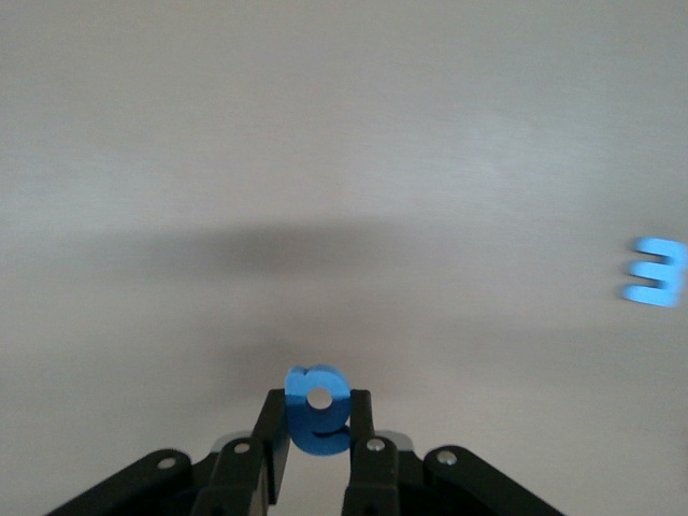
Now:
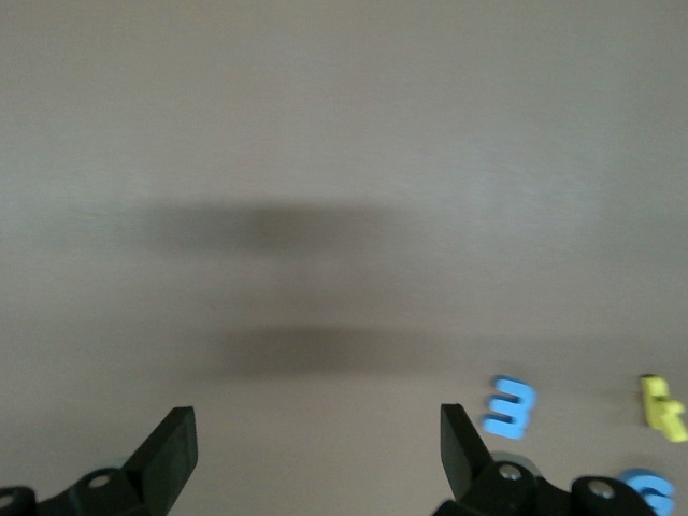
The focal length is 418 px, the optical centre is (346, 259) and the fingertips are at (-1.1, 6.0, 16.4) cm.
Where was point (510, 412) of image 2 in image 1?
[659, 275]
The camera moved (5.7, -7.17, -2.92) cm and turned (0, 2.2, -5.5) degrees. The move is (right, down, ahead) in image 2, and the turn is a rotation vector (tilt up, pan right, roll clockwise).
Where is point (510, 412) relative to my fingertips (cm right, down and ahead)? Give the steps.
In image 1: (659, 275)
Lens distortion: small
Corrected for the turn = (659, 275) rotated by (0, -2.2, 5.5) degrees = (632, 303)
Shift in x = 632 − 510 = 122 px
Pixels from centre = 632 − 346 = 286 px
Depth = (focal length × move right − pixels from centre × move ahead) ÷ shift = (418 × 5.7 − 286 × (-2.92)) ÷ 122 = (2382.6 − (-835.12)) ÷ 122 = 3217.72 ÷ 122 = 26.4 cm
Right of the camera = (x − centre x) × depth ÷ focal length = (510 − 346) × 26.4 ÷ 418 = 10.4 cm
Down from the camera = (y − centre y) × depth ÷ focal length = (412 − 259) × 26.4 ÷ 418 = 9.7 cm
From the fingertips = (right, down, depth) − fingertips = (10.4, 9.7, 26.4) − (-1.1, 6.0, 16.4) = (11.5, 3.7, 10.0) cm
Between the fingers? no
